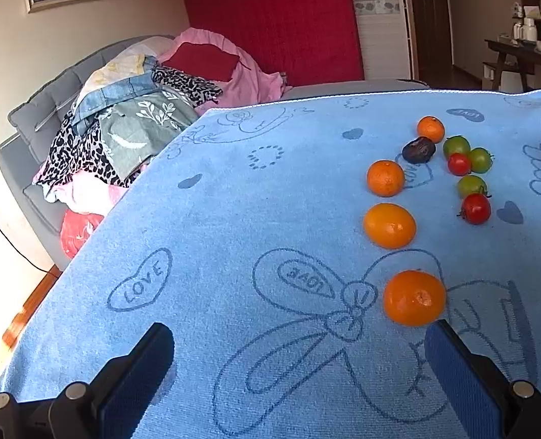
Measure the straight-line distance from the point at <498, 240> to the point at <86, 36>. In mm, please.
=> Around 2517 millimetres.
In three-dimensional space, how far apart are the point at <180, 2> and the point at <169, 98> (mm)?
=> Roughly 2621 millimetres in a straight line.
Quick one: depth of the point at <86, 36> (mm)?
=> The camera is 1673 millimetres from the point at <86, 36>.
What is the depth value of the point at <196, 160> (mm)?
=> About 462 millimetres.
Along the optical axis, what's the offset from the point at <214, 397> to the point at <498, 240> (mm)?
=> It's 47 millimetres farther away.
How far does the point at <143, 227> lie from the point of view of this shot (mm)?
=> 347 millimetres from the camera.
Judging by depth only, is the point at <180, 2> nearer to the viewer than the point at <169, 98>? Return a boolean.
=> False
